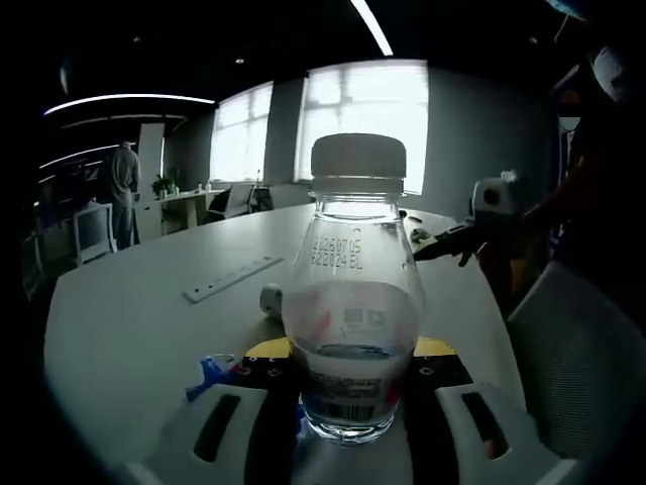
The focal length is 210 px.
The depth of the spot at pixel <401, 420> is seventeen centimetres.
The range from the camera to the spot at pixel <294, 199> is one hundred seventy-one centimetres.
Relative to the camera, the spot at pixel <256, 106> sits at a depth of two hundred eighty-nine centimetres.
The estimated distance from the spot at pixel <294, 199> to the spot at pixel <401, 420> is one hundred seventy-two centimetres.
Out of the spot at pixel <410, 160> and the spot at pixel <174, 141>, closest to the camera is the spot at pixel <410, 160>.
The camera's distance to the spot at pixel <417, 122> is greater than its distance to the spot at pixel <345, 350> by one hundred ninety-nine centimetres.
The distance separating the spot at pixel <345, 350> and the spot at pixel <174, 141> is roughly six hundred ninety-seven centimetres.
